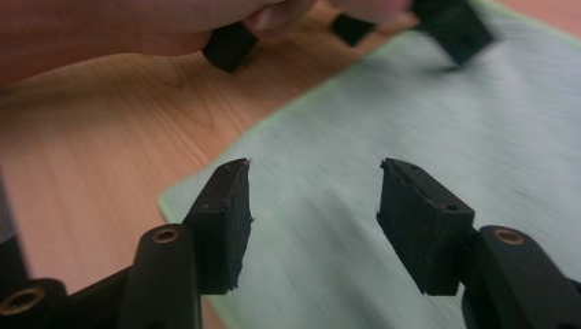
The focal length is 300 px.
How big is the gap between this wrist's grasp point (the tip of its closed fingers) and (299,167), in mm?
33

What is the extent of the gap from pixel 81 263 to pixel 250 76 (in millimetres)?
127

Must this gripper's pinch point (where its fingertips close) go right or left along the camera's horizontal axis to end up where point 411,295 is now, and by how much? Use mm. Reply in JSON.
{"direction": "right", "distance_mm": 38}

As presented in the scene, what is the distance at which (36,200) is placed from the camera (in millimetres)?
140

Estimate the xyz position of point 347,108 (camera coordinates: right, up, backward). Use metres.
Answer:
(0.031, 0.030, -0.163)

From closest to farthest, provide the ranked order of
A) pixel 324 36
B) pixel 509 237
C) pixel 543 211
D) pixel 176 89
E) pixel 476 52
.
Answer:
pixel 509 237, pixel 543 211, pixel 476 52, pixel 176 89, pixel 324 36

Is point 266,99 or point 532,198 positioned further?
point 266,99

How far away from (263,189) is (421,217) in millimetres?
78

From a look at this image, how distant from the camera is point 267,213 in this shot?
0.133 m

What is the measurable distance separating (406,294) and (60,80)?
225 mm

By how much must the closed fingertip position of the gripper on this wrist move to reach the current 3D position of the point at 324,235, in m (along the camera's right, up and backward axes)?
(0.006, -0.024, -0.014)

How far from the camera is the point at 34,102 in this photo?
6.87 inches

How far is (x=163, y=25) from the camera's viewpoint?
137mm

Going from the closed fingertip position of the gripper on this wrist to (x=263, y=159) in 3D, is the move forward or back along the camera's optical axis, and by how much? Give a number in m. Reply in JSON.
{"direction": "forward", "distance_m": 0.035}

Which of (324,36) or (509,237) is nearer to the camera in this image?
(509,237)

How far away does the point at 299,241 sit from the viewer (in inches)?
4.93

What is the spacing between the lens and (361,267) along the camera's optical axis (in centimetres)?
11.9

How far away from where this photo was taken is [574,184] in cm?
13.4

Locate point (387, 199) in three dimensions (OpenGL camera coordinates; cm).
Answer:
(3.1, -1.1, -9.4)

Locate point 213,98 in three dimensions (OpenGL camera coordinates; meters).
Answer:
(-0.044, 0.038, -0.171)

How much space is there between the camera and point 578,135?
0.487 feet

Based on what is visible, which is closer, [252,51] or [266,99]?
[266,99]

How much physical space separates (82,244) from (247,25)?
12.5 centimetres

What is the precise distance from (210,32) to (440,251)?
0.459 feet

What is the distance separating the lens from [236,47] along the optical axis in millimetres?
155

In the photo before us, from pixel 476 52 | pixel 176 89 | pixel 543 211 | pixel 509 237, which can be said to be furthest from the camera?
pixel 176 89

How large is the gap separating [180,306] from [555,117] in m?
0.196
